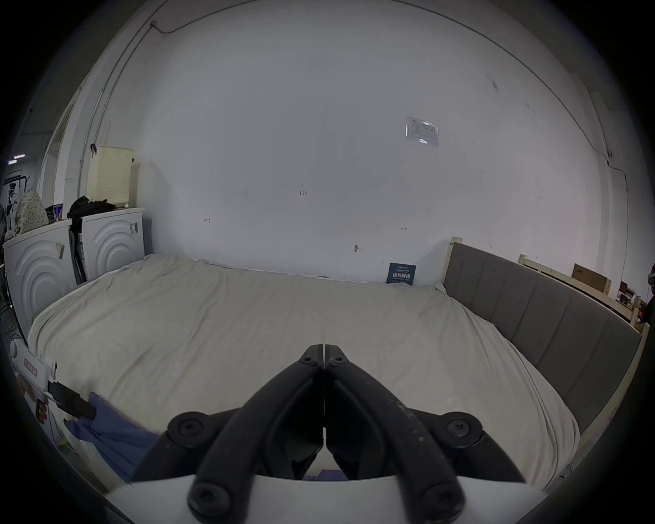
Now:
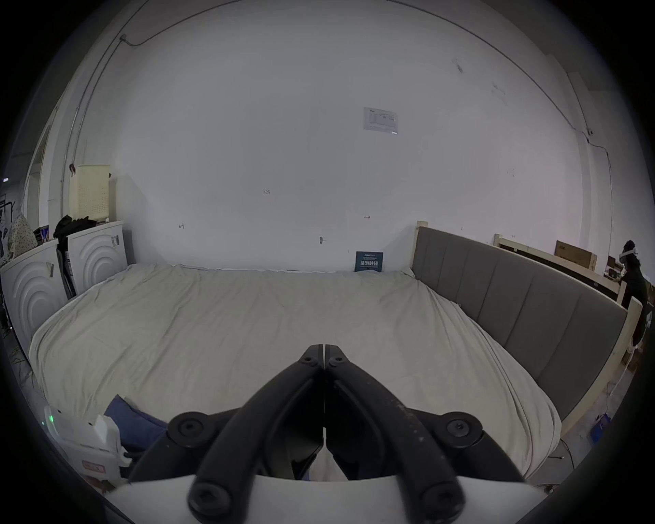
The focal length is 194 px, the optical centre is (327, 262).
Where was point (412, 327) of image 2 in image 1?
[454, 345]
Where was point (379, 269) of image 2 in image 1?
[410, 282]
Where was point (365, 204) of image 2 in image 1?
[403, 214]
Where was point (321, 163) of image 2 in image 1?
[362, 169]
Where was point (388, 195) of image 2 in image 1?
[425, 208]
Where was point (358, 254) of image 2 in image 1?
[392, 265]
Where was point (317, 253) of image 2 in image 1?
[350, 261]
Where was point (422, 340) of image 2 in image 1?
[465, 359]
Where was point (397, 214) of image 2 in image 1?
[433, 227]
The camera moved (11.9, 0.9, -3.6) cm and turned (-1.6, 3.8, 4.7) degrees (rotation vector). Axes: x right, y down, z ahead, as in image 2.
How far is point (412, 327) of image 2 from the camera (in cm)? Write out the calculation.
Same point in image 1: (454, 345)
Lens distortion: too large to triangulate
Depth by eye ≈ 58.1 cm
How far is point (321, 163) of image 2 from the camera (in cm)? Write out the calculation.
Same point in image 1: (362, 169)
Lens distortion: too large to triangulate
Depth by eye ≈ 103.7 cm
